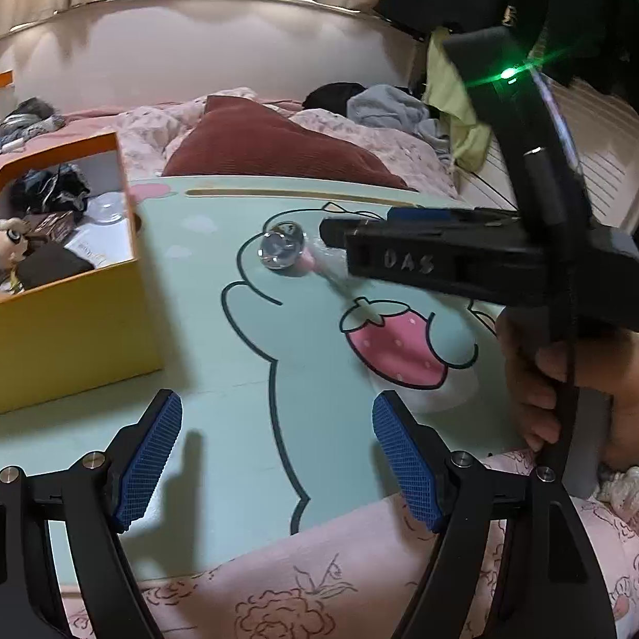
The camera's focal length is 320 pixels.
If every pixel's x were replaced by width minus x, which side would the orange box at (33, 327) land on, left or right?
Right
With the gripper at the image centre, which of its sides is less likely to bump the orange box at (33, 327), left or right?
Right
